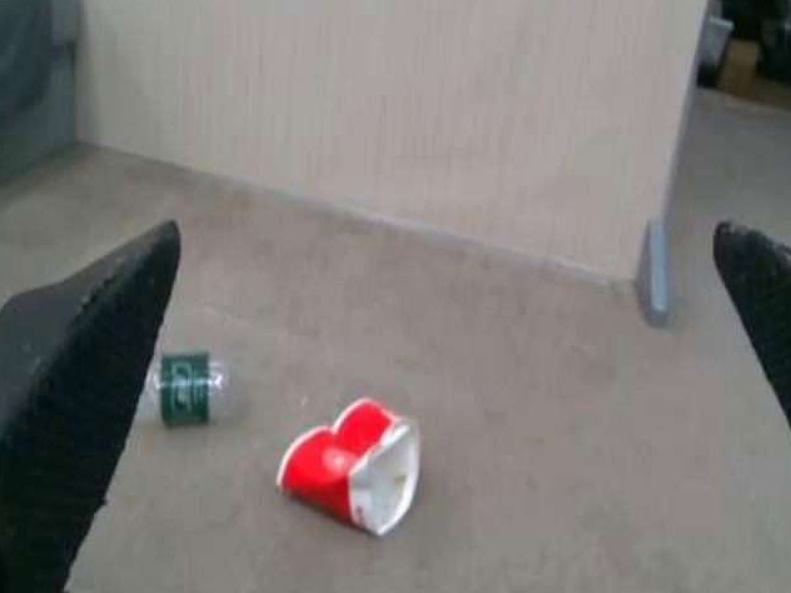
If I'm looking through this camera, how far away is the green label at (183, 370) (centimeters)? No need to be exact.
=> Approximately 71 cm.
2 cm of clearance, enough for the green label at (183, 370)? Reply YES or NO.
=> NO
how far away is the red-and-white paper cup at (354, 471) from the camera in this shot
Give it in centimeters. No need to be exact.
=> Roughly 62 cm from the viewpoint.
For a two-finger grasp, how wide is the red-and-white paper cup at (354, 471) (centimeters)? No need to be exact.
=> Close to 13 cm.
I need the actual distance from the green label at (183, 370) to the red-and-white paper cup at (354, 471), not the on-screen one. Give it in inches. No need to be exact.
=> Around 9 in, point to point.
